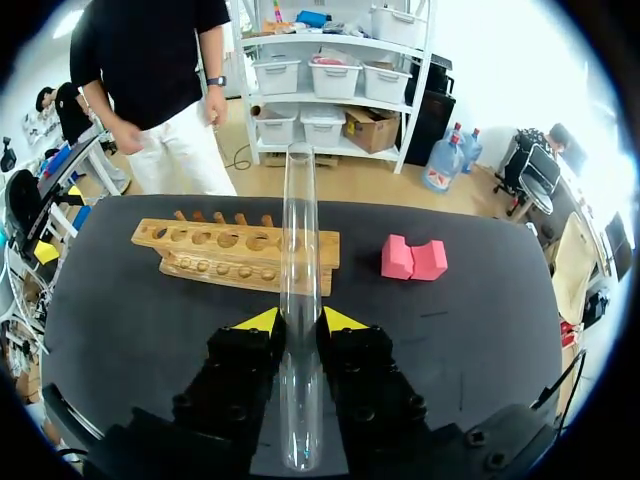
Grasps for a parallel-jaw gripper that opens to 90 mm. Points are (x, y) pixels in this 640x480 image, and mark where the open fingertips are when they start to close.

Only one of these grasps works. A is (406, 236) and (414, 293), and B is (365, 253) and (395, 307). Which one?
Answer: A

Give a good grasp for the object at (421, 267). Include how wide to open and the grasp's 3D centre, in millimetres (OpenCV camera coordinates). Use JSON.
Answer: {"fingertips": [[408, 243], [412, 284]], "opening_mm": 64, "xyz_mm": [140, 41, 260]}

